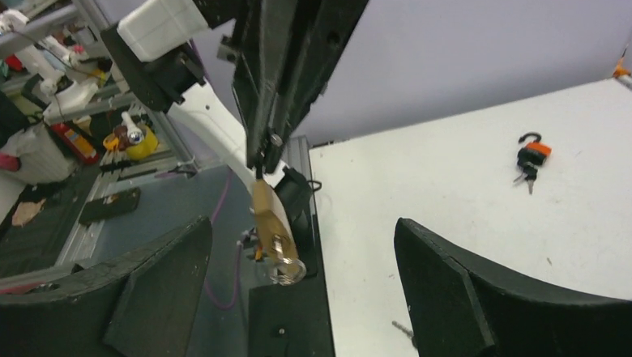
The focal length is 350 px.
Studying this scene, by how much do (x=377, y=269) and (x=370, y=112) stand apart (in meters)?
0.40

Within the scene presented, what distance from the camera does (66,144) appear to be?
238.3cm

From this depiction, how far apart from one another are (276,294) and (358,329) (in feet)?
0.48

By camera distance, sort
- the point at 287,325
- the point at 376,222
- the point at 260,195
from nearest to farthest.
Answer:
the point at 260,195 → the point at 287,325 → the point at 376,222

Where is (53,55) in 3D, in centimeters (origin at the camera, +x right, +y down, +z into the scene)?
(-84.0, -39.4, 109.8)

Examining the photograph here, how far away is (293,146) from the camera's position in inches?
33.43

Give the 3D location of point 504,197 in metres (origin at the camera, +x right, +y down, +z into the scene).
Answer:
(0.337, 0.033, 0.632)

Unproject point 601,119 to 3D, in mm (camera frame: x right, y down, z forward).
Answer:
(573, -119, 709)

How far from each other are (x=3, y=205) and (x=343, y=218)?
2.57 m

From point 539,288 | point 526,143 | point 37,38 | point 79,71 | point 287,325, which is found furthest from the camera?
point 79,71

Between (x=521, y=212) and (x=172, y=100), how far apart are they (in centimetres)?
58.8

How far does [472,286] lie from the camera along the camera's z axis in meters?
0.08

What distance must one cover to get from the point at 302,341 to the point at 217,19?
445 millimetres

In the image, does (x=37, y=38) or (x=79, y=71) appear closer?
(x=37, y=38)

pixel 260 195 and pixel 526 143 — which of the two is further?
pixel 526 143

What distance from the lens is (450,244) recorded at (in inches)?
4.41

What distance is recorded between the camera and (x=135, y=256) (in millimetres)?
97

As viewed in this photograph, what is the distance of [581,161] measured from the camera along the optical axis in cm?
64.9

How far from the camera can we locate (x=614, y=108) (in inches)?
28.36

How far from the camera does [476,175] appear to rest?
67.9 cm

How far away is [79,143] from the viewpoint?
2377 mm

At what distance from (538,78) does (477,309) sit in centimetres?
92.3

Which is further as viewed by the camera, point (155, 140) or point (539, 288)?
point (155, 140)
